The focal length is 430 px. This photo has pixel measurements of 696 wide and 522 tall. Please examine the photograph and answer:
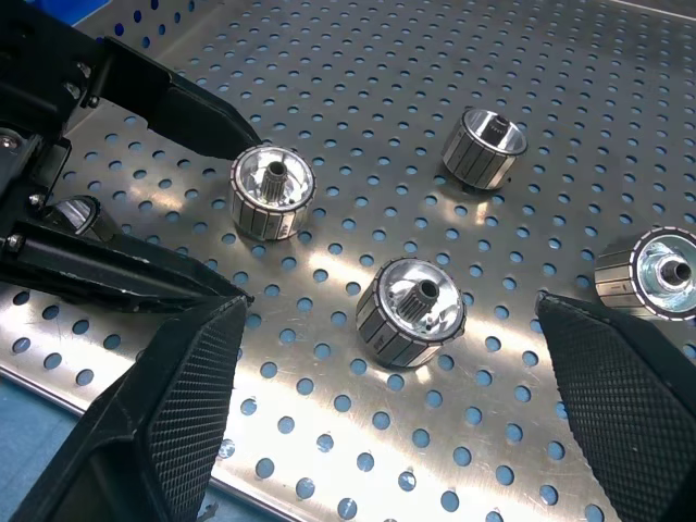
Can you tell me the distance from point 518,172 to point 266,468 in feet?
0.68

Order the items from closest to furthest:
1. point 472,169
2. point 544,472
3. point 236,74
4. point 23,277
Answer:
point 23,277 < point 544,472 < point 472,169 < point 236,74

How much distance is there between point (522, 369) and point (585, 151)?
161mm

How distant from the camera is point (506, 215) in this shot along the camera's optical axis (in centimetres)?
23.3

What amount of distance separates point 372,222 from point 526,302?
8.5 cm

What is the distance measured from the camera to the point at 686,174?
0.27 m

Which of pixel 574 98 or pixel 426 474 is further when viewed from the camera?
pixel 574 98

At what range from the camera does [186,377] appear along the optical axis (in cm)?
7.0

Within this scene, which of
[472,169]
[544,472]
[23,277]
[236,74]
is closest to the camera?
[23,277]

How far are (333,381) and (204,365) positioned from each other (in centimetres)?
10.4

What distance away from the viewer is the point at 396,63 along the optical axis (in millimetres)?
294

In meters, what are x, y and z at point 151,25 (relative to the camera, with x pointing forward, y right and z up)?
(0.266, -0.118, 0.146)

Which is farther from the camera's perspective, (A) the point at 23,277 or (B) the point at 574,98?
(B) the point at 574,98

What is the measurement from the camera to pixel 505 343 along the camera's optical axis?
0.19 metres

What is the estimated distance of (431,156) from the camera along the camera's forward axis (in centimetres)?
25.1

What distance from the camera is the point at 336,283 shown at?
0.657 feet

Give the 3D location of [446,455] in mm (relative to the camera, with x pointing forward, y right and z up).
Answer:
(165, 41, -76)

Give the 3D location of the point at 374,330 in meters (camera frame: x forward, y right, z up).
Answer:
(0.167, 0.013, -0.027)

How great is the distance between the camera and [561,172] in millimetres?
257

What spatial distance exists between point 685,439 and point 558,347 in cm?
3.5

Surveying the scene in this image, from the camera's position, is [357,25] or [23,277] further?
[357,25]

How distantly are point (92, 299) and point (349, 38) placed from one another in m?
0.25

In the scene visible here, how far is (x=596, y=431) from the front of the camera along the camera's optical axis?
3.13 inches
